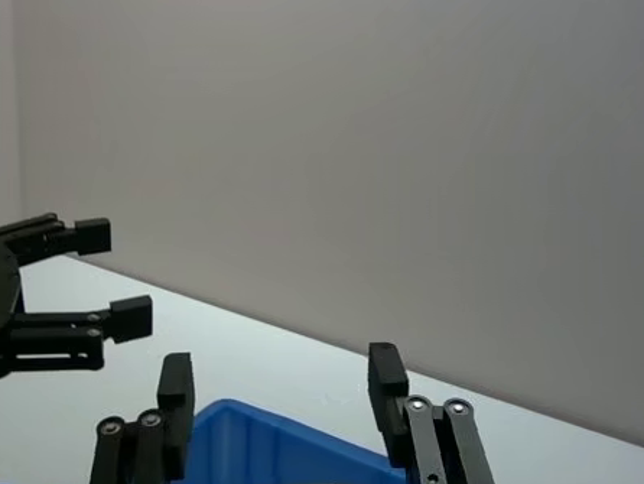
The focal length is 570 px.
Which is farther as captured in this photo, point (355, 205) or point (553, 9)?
point (355, 205)

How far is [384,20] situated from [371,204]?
186 millimetres

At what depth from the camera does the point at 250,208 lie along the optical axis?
27.39 inches

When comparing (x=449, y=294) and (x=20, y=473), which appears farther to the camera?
(x=449, y=294)

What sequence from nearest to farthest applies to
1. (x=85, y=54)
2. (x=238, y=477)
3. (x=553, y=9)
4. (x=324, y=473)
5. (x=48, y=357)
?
(x=48, y=357), (x=324, y=473), (x=238, y=477), (x=553, y=9), (x=85, y=54)

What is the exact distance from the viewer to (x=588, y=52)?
1.583ft

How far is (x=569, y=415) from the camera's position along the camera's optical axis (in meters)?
0.557

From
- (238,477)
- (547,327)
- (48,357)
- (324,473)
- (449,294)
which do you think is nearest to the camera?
(48,357)

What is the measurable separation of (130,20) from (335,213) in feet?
1.253

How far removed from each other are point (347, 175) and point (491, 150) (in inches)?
6.03

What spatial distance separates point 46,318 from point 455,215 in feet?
1.396

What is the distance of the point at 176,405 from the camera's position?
15.5cm

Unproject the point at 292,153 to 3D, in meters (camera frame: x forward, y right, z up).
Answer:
(0.648, -0.035, 0.101)

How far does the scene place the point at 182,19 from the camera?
26.67 inches

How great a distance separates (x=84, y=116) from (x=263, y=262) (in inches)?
14.46

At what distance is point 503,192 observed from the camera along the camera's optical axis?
542 mm

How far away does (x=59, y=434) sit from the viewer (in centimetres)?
46.9

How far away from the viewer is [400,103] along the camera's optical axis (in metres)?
0.573

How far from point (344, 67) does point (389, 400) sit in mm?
490

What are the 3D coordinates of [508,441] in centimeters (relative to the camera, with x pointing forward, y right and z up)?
(51.5, 16.1, -17.3)

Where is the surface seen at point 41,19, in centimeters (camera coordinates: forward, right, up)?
(81.7, -42.9, 34.0)

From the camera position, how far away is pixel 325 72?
1.986 feet

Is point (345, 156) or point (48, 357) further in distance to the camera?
point (345, 156)
